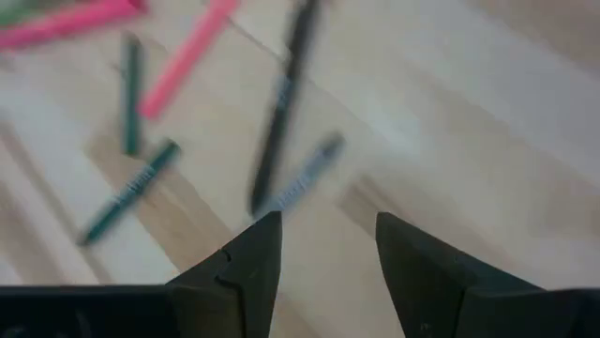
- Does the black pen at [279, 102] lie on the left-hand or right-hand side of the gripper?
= left
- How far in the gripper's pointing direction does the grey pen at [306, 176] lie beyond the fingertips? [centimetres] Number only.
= 6.0
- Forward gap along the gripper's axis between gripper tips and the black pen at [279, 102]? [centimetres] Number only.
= 8.6
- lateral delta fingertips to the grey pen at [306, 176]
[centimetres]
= 0.8 left
